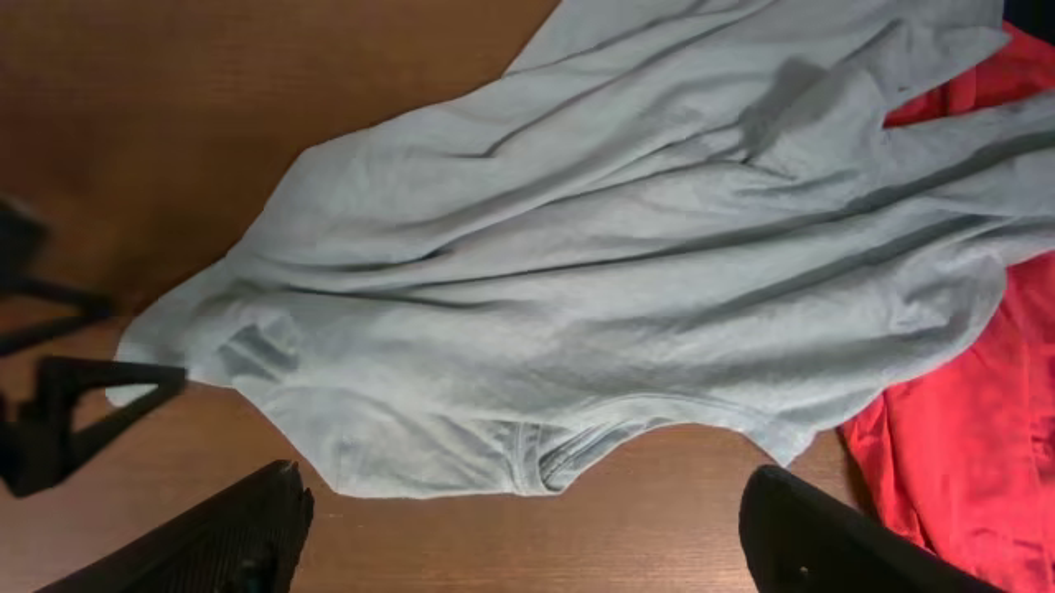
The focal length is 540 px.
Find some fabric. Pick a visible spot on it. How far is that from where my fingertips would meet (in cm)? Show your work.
Where the fingertips would meet: at (521, 491), depth ≈ 9.5 cm
Fabric: at (638, 244), depth ≈ 38.6 cm
Forward = object depth - fingertip depth = 38.6 - 9.5 = 29.1 cm
Right of the fingertips ≈ 8.4 cm
Down from the fingertips ≈ -7.1 cm
Straight-line distance = √(forward² + right² + down²) = √(29.1² + 8.4² + (-7.1)²) = 31.1 cm
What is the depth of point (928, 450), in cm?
33.8
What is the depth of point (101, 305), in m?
0.36
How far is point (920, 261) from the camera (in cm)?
36.5
